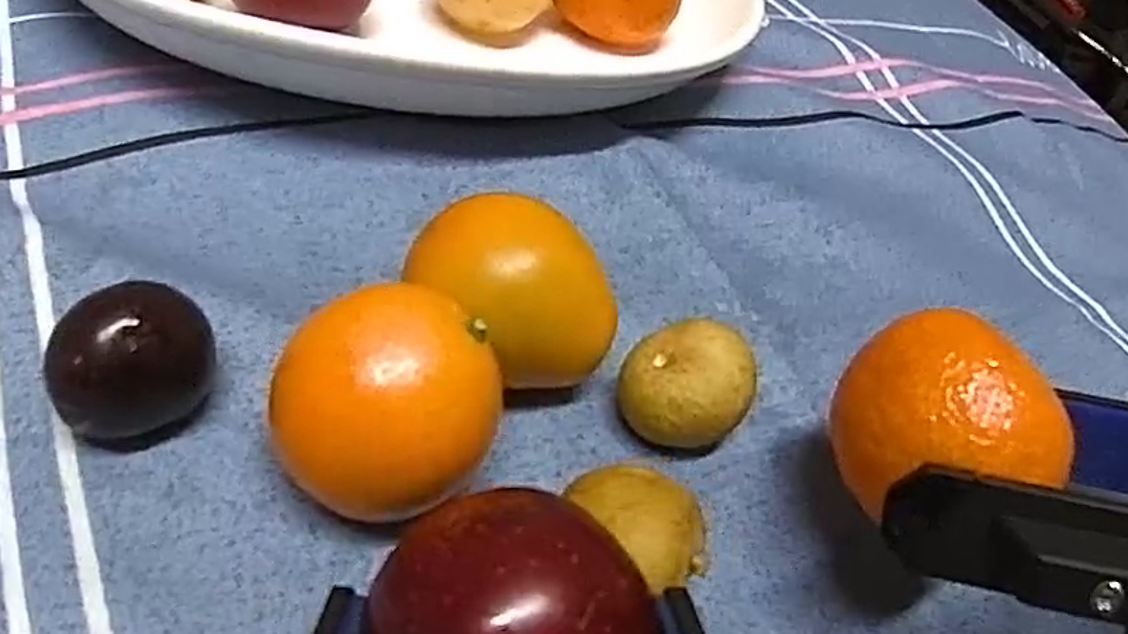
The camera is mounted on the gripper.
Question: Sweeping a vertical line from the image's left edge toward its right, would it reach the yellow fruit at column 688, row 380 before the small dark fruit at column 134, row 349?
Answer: no

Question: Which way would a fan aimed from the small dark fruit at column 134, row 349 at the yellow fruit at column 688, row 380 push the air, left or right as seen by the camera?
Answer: right

